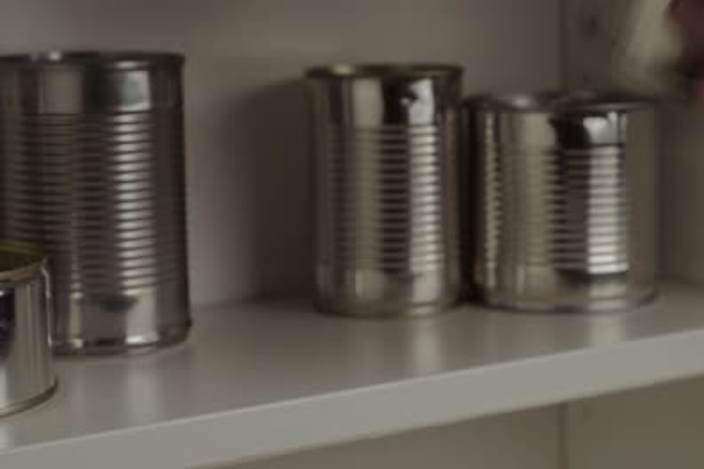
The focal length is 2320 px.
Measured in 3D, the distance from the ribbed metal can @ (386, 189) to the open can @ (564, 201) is 8.2 cm.
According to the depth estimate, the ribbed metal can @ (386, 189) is 103.9 cm from the camera.
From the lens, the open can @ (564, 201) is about 105.1 cm away.
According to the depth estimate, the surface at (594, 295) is 105.7 cm from the camera.
